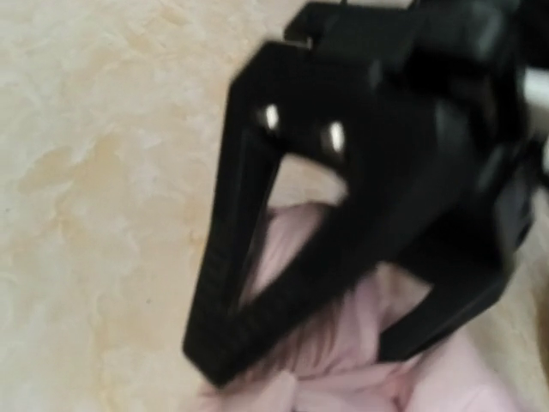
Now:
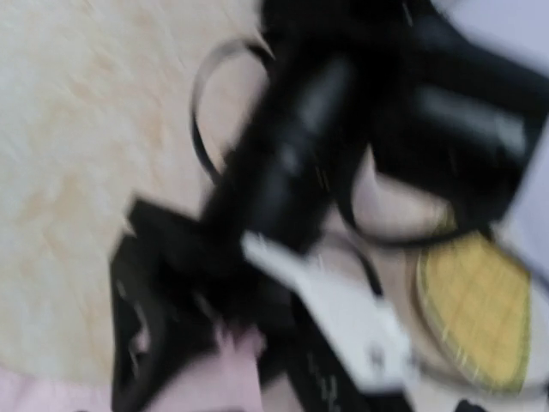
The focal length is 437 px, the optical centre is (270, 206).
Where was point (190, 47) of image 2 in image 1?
[281, 18]
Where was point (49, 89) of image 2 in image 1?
[98, 35]
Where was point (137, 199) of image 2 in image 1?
moved
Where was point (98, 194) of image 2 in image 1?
[141, 165]
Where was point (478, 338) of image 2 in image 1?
out of view
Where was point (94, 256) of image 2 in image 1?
[122, 246]
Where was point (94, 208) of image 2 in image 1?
[133, 182]
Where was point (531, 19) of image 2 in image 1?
out of view
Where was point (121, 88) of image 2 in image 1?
[191, 47]
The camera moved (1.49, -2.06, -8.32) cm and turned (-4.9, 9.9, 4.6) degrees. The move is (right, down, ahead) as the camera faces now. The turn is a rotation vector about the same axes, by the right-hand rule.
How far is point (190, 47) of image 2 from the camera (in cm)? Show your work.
In image 1: (281, 18)
Lens distortion: too large to triangulate
Estimated depth ≈ 37.1 cm
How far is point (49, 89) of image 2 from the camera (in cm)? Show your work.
In image 1: (98, 35)
Lens distortion: too large to triangulate
Estimated depth ≈ 27.1 cm
